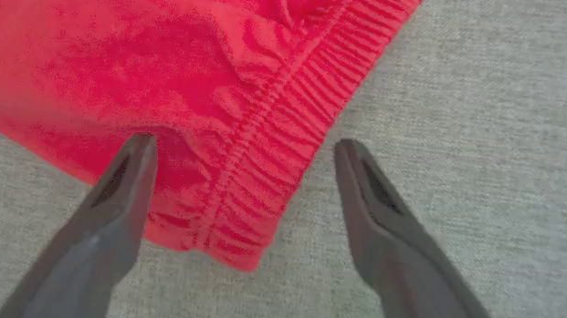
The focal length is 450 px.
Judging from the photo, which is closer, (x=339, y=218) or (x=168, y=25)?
(x=168, y=25)

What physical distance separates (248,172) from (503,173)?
0.072 metres

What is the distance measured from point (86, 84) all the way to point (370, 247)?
0.088 metres

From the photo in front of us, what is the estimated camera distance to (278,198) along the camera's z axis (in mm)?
121

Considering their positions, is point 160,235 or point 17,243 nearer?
point 160,235

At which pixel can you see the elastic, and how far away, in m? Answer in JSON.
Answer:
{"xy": [227, 54], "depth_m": 0.113}

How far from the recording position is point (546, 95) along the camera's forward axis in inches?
5.29

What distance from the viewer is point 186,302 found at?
0.476 ft

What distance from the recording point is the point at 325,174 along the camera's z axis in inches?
5.48

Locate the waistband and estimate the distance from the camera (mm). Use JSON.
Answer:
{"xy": [300, 92], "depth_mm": 118}

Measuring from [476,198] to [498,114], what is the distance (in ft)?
0.081

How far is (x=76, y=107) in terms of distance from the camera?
12.2 centimetres

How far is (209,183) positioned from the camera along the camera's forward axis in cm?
11.8

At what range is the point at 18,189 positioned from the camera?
148 millimetres

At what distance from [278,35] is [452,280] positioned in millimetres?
72

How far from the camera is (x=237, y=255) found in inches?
4.98

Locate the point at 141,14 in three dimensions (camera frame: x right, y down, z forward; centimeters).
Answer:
(-3.8, -3.9, 11.5)

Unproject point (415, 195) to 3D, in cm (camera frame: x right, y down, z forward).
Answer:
(3.8, 1.0, 13.7)
